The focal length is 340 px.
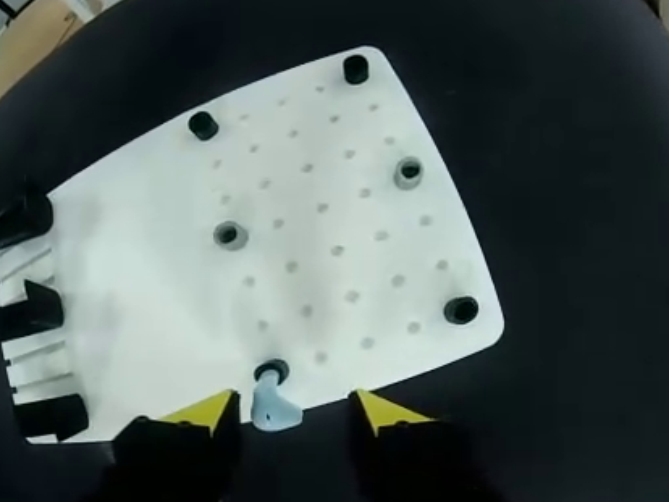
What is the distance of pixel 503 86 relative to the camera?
158mm

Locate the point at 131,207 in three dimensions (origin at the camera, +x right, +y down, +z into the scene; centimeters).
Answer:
(-10.3, -2.4, 15.3)

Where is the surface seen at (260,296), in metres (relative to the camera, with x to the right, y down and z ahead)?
(-0.031, 0.019, 0.141)

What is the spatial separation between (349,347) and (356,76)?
125mm

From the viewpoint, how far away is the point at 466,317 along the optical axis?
0.415 feet

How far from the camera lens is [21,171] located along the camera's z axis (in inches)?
6.94

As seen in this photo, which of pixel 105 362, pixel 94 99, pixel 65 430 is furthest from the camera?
pixel 94 99

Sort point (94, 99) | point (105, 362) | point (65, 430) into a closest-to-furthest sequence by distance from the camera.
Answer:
1. point (65, 430)
2. point (105, 362)
3. point (94, 99)

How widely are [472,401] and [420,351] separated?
3.7 cm

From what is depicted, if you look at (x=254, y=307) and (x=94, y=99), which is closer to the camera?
(x=254, y=307)

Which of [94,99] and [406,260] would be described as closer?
[406,260]

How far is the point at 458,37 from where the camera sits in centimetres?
16.5

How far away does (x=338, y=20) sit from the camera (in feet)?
0.563

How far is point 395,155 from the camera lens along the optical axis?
0.485 ft

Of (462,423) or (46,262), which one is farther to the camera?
(46,262)

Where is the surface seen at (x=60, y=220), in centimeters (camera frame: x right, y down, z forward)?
(-16.3, -2.2, 15.6)

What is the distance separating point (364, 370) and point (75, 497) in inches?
8.58

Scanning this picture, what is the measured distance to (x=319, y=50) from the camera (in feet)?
0.551

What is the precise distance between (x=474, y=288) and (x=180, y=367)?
5.30 inches

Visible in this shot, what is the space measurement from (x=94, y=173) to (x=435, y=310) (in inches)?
7.65

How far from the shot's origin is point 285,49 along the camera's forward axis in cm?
17.0

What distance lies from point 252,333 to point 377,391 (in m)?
0.058

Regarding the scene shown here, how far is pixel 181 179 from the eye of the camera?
15.3 cm
